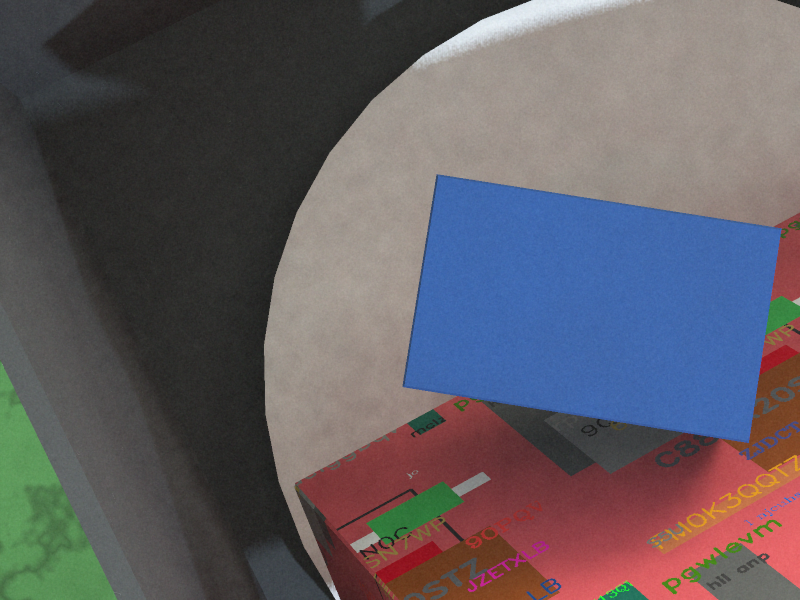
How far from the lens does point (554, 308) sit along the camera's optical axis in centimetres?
43.7

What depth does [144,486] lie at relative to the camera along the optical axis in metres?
0.473

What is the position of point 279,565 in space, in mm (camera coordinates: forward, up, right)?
(614, -85, -39)

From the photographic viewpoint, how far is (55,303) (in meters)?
0.478

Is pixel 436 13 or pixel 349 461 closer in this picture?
pixel 349 461

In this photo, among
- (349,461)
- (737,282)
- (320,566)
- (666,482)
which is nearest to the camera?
(737,282)

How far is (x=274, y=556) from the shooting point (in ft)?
2.015

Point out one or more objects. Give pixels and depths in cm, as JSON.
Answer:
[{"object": "block", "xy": [592, 308], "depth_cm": 43.7}]

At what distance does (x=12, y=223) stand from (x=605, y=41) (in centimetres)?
22.0

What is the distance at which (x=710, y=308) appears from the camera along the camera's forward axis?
43.6cm

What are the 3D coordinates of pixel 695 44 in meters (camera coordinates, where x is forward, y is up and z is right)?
(0.608, 0.081, 0.094)

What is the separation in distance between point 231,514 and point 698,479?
197mm

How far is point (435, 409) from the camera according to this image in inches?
20.91

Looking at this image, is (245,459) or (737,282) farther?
(245,459)

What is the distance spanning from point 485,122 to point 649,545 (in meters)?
0.199

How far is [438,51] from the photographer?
1.976 feet

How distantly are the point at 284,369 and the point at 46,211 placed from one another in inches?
3.71

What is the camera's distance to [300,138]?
2.042 ft
